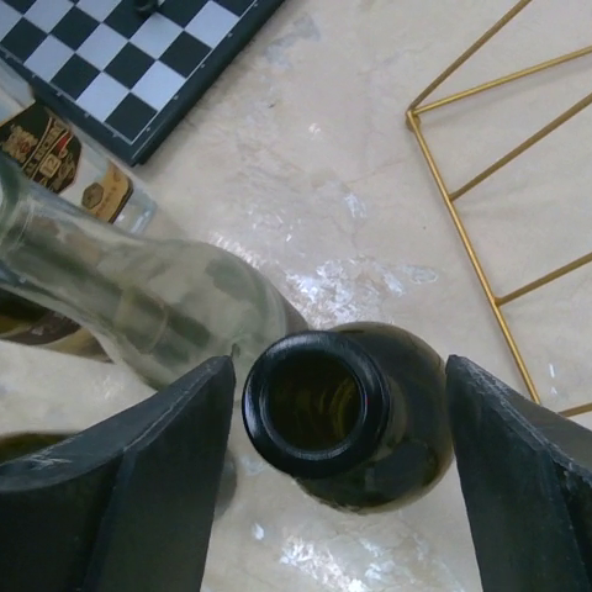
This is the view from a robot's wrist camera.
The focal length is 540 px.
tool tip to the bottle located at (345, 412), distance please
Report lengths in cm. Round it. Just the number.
4
